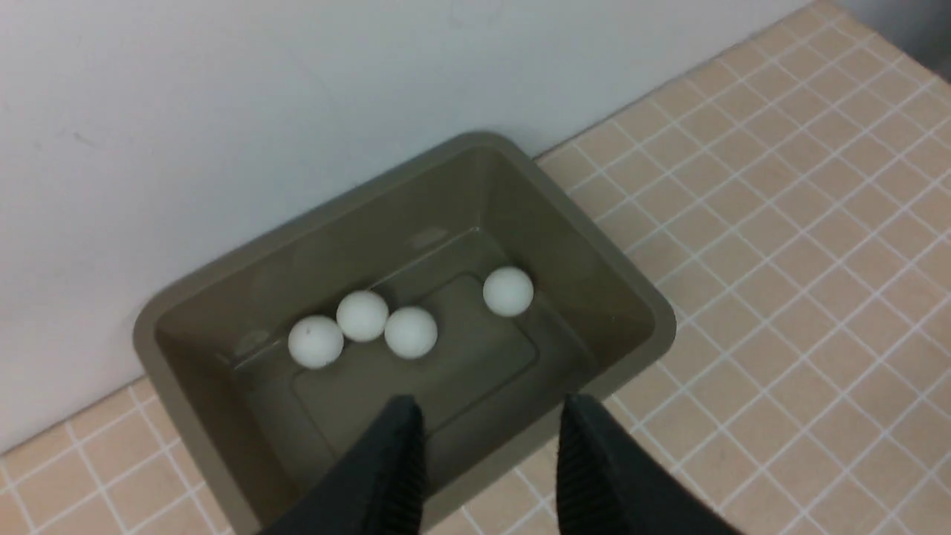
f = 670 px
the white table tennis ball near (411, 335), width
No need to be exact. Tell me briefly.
The white table tennis ball near (411, 335) is roughly 4 cm across.
